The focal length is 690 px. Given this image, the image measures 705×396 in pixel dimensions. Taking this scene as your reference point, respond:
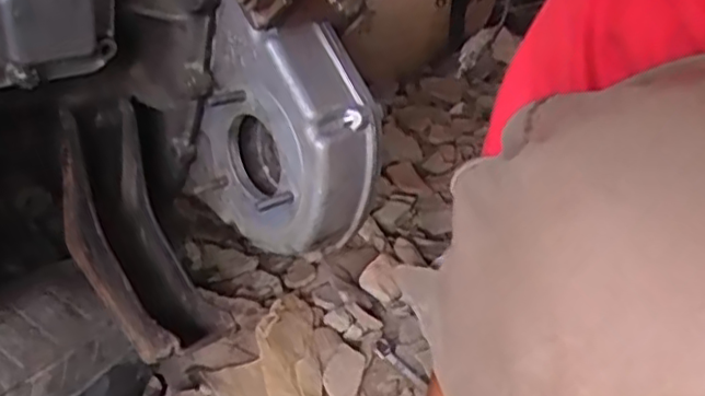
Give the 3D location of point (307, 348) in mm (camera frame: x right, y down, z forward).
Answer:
(-45, 150, 690)

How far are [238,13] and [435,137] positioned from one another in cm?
60.1

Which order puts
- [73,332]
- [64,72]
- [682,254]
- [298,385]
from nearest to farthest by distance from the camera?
[682,254], [64,72], [73,332], [298,385]

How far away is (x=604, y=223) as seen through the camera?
14.9cm

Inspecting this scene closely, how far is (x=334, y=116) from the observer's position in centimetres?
48.1

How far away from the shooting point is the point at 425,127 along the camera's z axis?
108.7 centimetres

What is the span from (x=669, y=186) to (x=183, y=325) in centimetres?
47.4

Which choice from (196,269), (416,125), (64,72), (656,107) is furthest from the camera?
(416,125)

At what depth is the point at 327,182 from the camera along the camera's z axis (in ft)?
1.588

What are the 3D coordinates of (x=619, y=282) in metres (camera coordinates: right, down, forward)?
(0.055, 0.018, 0.143)

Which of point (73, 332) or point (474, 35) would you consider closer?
point (73, 332)

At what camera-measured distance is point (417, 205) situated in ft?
3.043

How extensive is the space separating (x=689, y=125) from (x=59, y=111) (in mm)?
468

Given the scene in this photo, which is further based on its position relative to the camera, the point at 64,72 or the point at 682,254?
the point at 64,72

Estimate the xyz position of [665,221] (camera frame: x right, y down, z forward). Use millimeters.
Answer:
(64, 5, 142)

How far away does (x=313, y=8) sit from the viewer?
481 mm

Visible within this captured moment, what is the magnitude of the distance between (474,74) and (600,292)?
109.6cm

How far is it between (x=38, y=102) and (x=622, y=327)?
0.462m

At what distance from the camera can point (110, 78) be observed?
528 mm

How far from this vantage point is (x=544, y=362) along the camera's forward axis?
155 mm

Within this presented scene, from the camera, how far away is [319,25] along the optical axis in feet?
1.634

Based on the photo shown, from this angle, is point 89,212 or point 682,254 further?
point 89,212

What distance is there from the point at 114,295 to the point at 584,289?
47.1 cm
